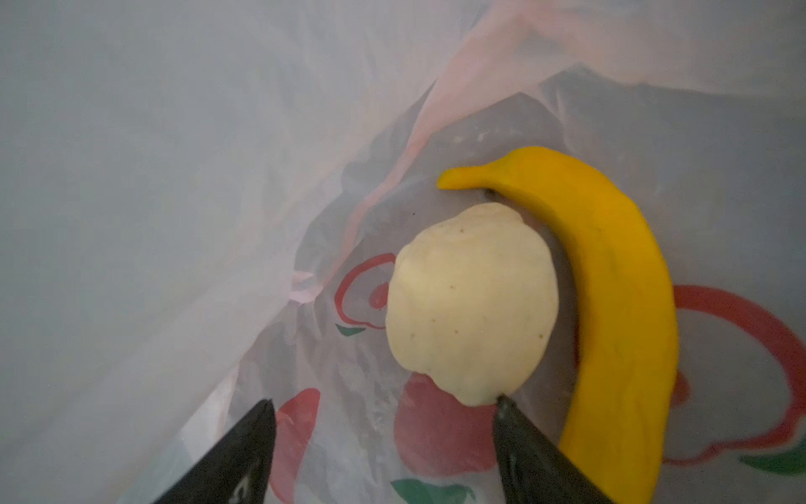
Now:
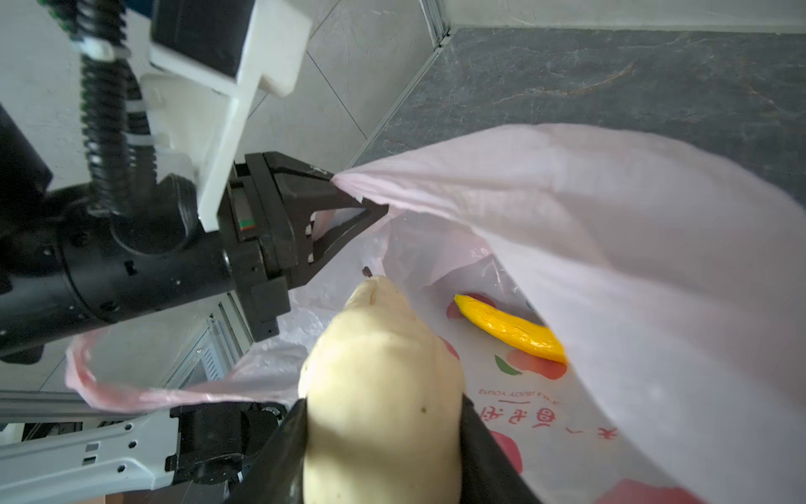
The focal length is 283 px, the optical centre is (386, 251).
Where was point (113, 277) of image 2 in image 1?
out of view
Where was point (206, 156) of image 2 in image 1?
out of view
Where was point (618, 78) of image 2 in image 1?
out of view
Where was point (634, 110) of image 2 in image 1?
out of view
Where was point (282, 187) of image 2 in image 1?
out of view
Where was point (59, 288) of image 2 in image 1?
out of view
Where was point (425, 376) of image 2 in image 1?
moved
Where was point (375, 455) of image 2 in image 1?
moved
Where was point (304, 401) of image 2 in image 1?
moved
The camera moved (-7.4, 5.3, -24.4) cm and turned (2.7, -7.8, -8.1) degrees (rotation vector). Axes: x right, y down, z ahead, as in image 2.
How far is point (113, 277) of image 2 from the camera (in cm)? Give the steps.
In image 1: out of view, so can't triangulate
Estimated depth: about 12.6 cm
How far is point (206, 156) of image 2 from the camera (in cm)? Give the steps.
In image 1: out of view, so can't triangulate
Estimated depth: about 11.3 cm
